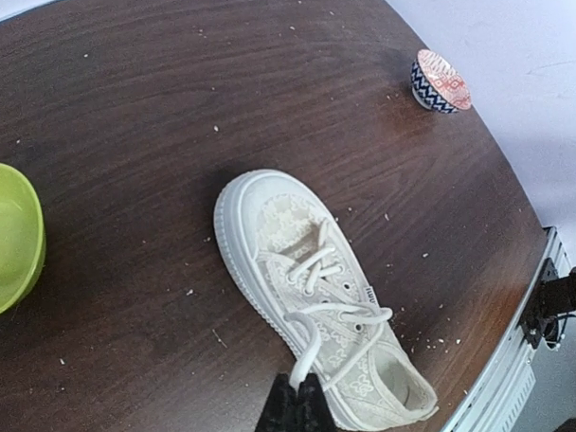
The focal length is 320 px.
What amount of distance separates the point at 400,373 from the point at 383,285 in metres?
0.109

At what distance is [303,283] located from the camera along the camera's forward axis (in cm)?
22.8

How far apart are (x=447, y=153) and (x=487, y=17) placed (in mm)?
354

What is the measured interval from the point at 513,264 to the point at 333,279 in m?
0.381

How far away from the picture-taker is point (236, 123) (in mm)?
315

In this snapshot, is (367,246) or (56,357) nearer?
(56,357)

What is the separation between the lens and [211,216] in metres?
0.272

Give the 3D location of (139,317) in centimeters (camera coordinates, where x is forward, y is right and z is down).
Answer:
(22.2, -11.6, 7.9)

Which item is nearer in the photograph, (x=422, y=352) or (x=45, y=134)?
(x=45, y=134)

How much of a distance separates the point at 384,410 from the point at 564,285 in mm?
423

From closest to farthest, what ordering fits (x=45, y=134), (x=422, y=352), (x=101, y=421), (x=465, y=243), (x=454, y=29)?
1. (x=101, y=421)
2. (x=45, y=134)
3. (x=422, y=352)
4. (x=465, y=243)
5. (x=454, y=29)

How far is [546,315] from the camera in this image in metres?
0.402

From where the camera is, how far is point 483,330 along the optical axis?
35.3cm

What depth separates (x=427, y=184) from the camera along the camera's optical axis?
1.300ft

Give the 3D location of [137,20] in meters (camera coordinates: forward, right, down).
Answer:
(0.315, -0.186, -0.242)

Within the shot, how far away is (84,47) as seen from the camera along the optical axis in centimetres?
27.6

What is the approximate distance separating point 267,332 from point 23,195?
0.227 metres

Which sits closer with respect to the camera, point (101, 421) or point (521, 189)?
point (101, 421)

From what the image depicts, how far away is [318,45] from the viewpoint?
0.414 metres

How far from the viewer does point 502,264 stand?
41.2 cm

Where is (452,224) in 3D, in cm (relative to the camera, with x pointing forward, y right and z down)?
(39.0, 22.1, 1.0)

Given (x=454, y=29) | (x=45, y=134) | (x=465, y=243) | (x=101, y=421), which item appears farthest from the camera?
(x=454, y=29)

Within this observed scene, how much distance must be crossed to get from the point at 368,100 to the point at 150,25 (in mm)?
301
